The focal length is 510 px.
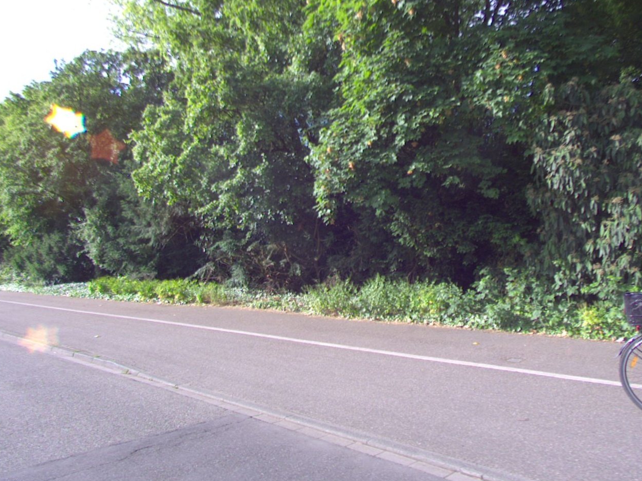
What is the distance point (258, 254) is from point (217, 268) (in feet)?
7.61

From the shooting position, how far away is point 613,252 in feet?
23.6

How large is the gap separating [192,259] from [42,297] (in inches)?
316

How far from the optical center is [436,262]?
10.6 metres

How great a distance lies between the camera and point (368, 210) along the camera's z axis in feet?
35.6

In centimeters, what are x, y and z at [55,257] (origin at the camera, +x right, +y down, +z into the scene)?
(-1208, 76, 2370)

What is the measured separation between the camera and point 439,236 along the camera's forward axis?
9.82m

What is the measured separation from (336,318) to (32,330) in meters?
7.87

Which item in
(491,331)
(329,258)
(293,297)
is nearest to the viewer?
(491,331)

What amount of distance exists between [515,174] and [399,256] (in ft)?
9.42

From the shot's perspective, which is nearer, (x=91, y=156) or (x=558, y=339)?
(x=558, y=339)

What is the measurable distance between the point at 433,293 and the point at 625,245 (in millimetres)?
3775

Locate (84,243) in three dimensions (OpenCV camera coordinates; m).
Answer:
(-10.07, 0.11, 22.08)

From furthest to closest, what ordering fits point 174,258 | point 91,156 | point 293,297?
point 91,156 → point 174,258 → point 293,297

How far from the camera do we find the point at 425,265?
10.4 metres

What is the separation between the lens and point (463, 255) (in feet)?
32.1

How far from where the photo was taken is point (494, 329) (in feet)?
26.1

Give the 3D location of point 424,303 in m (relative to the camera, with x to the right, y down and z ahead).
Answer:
(1.99, 1.17, 9.71)

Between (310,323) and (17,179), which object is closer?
(310,323)

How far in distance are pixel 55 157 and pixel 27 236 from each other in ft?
37.1

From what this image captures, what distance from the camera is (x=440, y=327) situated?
8630 millimetres

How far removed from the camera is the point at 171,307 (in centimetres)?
1489
